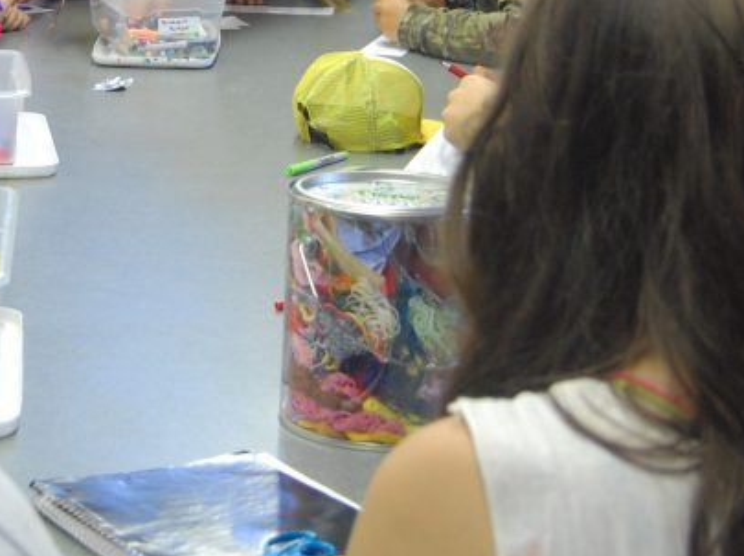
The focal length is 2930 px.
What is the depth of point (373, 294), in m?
2.68
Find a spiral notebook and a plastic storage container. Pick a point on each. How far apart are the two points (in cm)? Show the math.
Spiral notebook: pixel (204, 531), depth ≈ 253.2 cm
Plastic storage container: pixel (366, 309), depth ≈ 268.7 cm
Difference across the image ≈ 23.9 cm
Depth difference = 268.7 - 253.2 = 15.5 cm
Distance = √(difference across the image² + depth difference²) = √(23.9² + 15.5²) = 28.5 cm
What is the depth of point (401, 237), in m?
2.66
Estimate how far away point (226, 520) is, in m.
2.55
